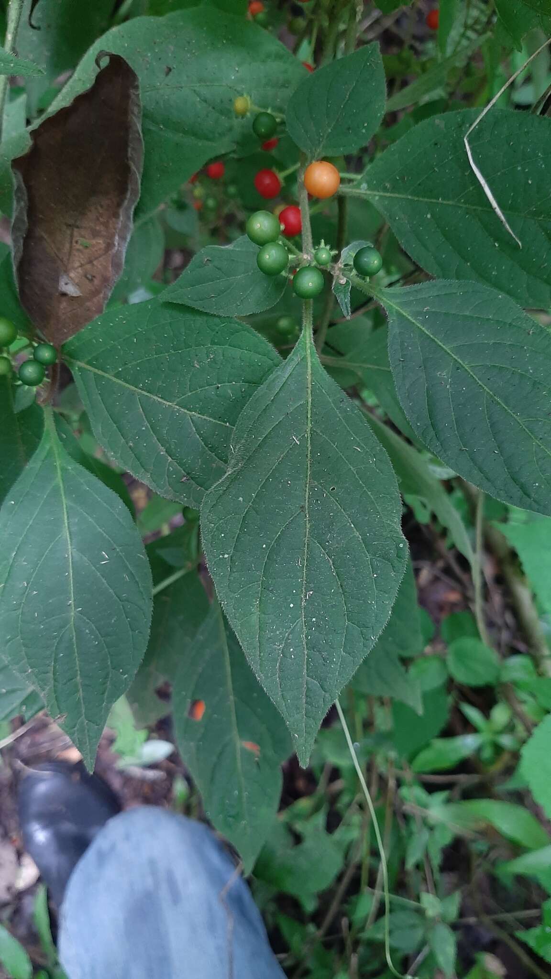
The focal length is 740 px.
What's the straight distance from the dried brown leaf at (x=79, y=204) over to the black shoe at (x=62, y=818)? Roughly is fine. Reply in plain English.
I get 21 in.
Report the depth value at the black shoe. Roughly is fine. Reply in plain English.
I'd say 24 in.
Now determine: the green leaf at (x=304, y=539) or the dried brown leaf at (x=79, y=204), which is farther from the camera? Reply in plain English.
The dried brown leaf is the farther one.
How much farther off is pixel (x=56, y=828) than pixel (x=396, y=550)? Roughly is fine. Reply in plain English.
Depth difference is 16 in.
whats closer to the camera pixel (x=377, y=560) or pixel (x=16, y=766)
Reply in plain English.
Pixel (x=377, y=560) is closer to the camera.
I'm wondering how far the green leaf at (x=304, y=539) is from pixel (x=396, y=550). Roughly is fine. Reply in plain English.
About 1 in apart.
